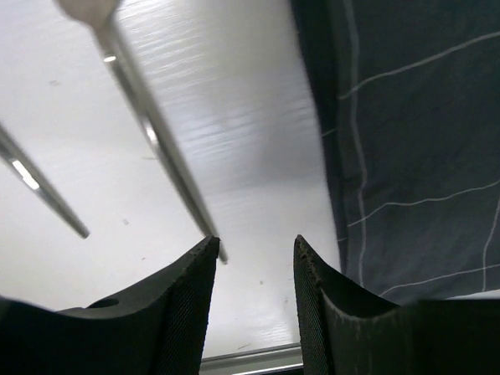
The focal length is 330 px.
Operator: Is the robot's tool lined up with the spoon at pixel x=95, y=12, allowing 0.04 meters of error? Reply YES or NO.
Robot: NO
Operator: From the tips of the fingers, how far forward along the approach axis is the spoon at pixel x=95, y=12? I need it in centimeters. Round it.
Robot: Close to 7 centimeters.
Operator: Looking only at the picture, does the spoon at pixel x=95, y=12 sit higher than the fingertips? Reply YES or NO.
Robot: YES.
